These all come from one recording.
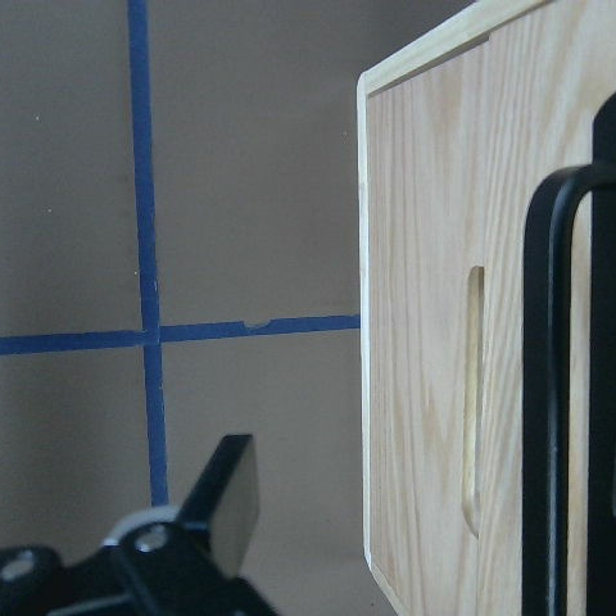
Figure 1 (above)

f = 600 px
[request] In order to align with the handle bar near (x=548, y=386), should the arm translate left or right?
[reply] Right.
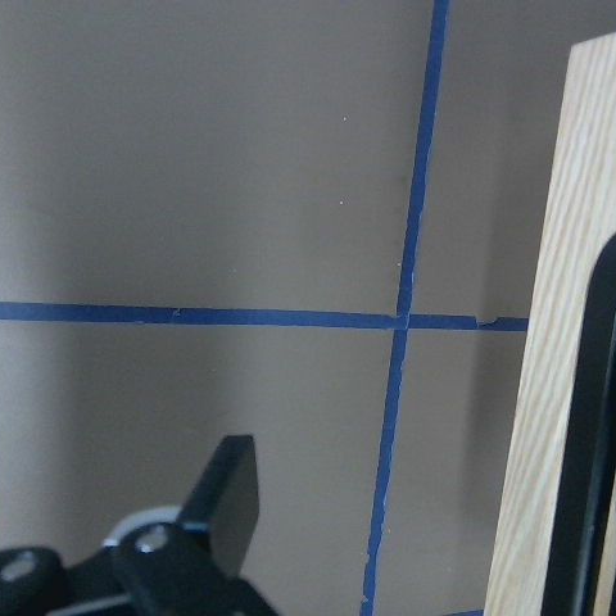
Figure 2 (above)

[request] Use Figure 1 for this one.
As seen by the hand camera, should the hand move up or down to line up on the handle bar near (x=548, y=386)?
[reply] Up.
